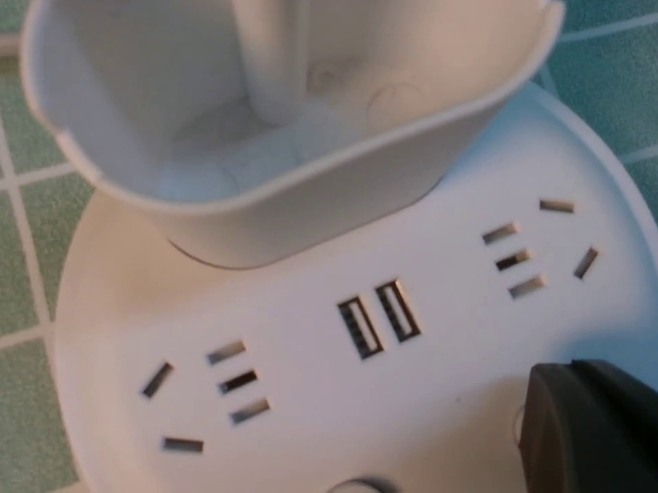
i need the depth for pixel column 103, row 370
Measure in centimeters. 11.2 cm
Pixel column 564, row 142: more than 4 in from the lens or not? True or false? True
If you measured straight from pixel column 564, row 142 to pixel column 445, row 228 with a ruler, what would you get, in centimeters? 3.1 cm
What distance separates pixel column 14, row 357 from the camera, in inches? 5.6 in
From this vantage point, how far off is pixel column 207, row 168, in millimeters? 120 mm
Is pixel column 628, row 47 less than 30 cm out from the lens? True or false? True
